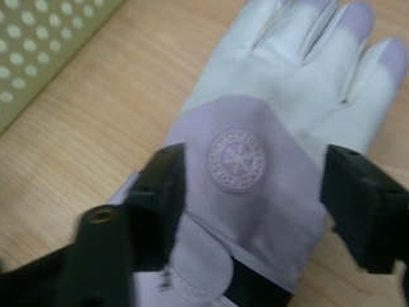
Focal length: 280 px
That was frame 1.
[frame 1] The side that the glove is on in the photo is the right.
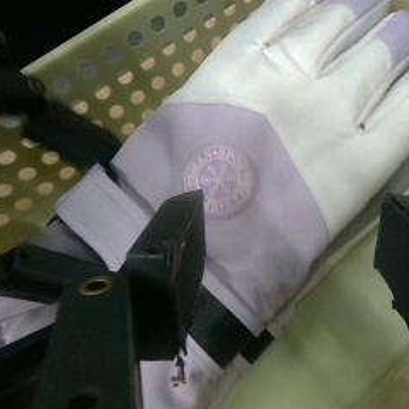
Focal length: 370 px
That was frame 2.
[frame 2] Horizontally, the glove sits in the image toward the right.
